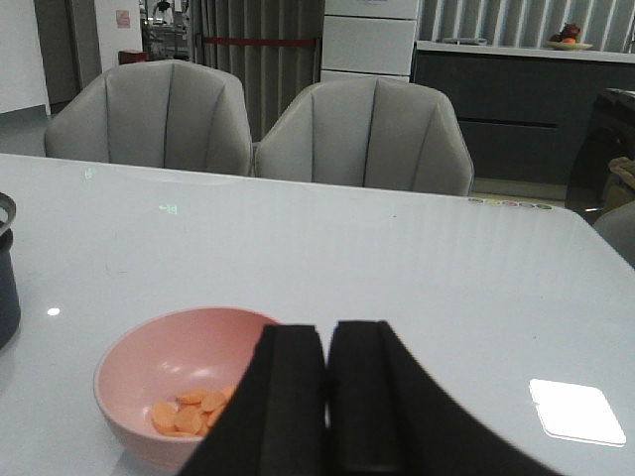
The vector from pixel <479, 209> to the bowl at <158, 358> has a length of 61 centimeters.
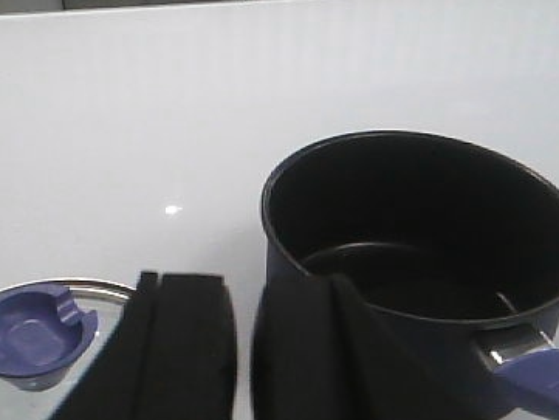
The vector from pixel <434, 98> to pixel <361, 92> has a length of 7 centimeters.
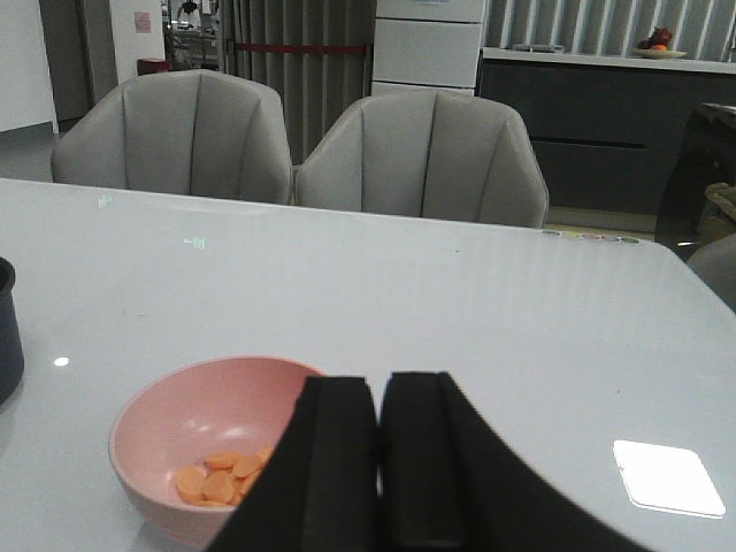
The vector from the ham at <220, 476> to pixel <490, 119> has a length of 93 centimeters.
